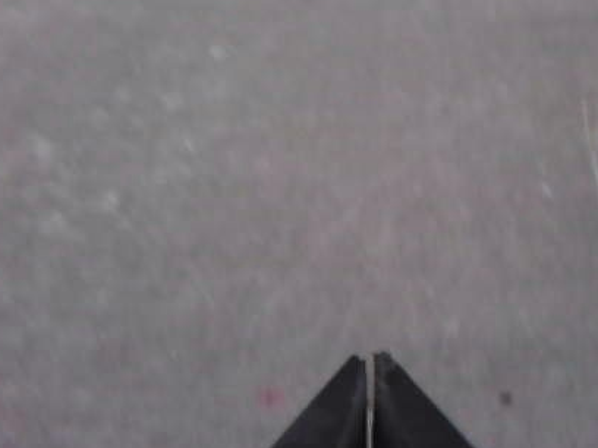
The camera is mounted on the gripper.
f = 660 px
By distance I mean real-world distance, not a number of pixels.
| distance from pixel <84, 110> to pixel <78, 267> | 165 mm. |
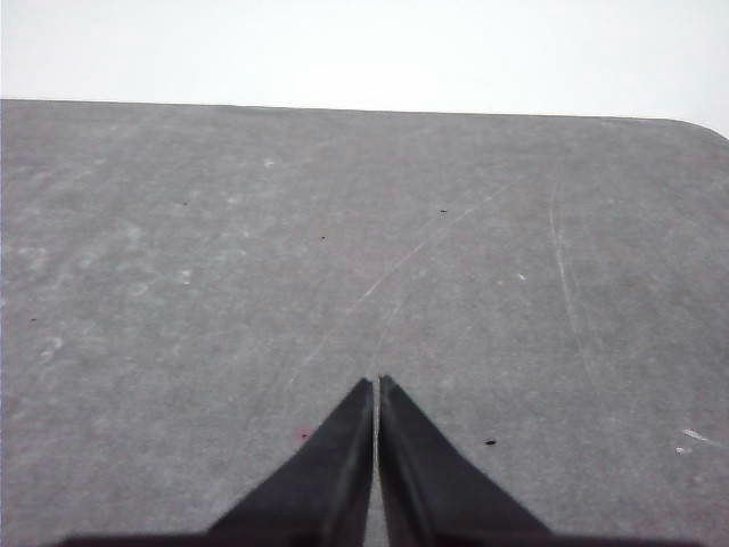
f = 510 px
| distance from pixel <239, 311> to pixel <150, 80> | 481 mm. |
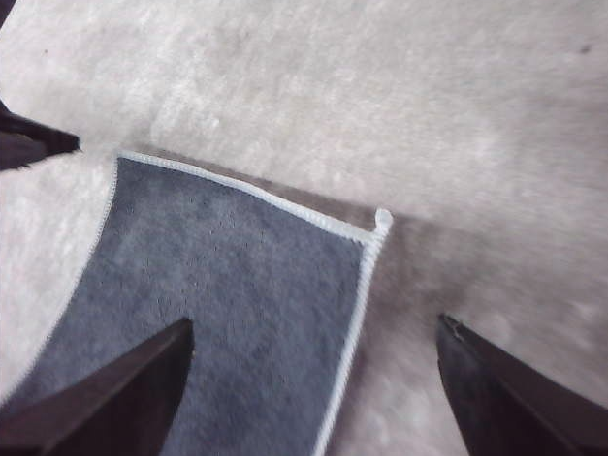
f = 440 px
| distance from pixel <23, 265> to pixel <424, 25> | 379 mm. |
